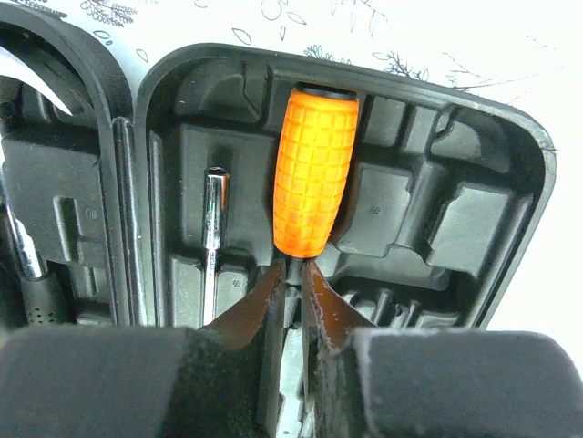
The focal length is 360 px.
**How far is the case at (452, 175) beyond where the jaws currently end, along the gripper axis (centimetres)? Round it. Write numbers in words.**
Two centimetres.

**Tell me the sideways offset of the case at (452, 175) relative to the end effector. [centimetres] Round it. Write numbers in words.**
Right: six centimetres.

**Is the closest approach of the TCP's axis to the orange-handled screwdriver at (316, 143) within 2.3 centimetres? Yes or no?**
No.

